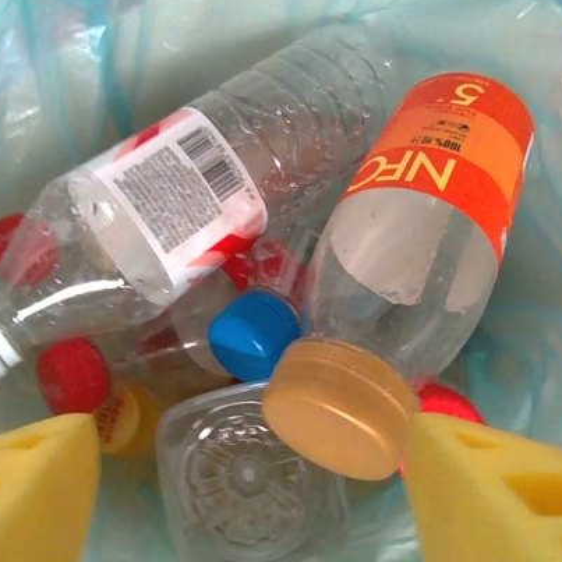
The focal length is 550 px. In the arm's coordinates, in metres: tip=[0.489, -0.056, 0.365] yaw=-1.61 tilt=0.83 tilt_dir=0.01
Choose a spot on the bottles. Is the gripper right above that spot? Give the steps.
Bottles: at (151, 214)
Going straight down, the gripper lands at: (262, 446)
Offset right in the image ~ -0.037 m
Offset up in the image ~ 0.074 m
Image right, in the arm's axes = (cos(yaw), sin(yaw)) = (cos(-1.61), sin(-1.61)) = (-0.039, -0.999)
Image up, in the arm's axes = (-sin(yaw), cos(yaw)) = (0.999, -0.039)
Move = offset right * image right + offset up * image up = -0.037 * (-0.039, -0.999) + 0.074 * (0.999, -0.039) = (0.075, 0.034) m
Target = tip + move = (0.489, -0.056) + (0.075, 0.034) = (0.564, -0.022) m
Length of the move = sqrt(0.075**2 + 0.034**2) = 0.082 m
Lined up (within 0.02 m)? 0.082 >= 0.02, so no
